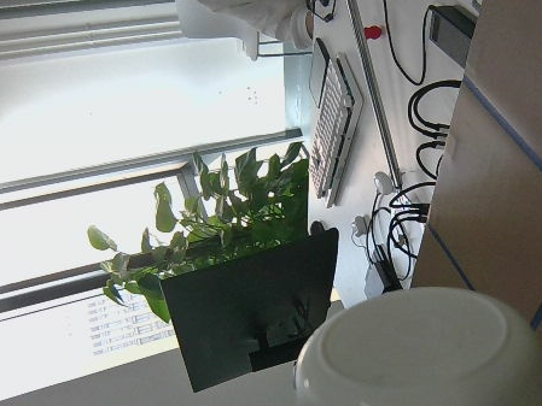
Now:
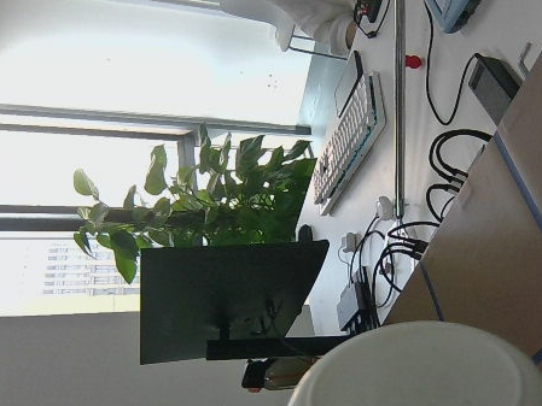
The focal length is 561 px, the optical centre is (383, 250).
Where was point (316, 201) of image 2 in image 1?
[319, 195]
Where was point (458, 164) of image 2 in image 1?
[438, 118]
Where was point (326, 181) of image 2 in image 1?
[322, 173]
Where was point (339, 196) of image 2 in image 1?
[339, 185]
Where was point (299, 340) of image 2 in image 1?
hidden
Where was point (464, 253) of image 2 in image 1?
[465, 202]
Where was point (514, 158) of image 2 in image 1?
[488, 95]
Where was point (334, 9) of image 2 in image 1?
[289, 3]
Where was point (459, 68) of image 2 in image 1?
[417, 25]
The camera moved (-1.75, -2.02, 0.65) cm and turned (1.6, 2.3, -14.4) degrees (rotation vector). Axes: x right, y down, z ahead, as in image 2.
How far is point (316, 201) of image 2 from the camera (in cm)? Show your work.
In image 1: (319, 195)
Lens distortion: small
Without the rotation = (319, 195) rotated by (-1.6, -2.3, 14.4) degrees = (310, 193)
Disparity in y = 193 − 201 = -8 px, too small to triangulate
Estimated depth ≈ 149.4 cm
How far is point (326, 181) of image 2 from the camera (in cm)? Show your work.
In image 1: (322, 173)
Lens distortion: small
Without the rotation = (322, 173) rotated by (-1.6, -2.3, 14.4) degrees = (319, 173)
Disparity in y = 173 − 181 = -8 px, too small to triangulate
Estimated depth ≈ 140.2 cm
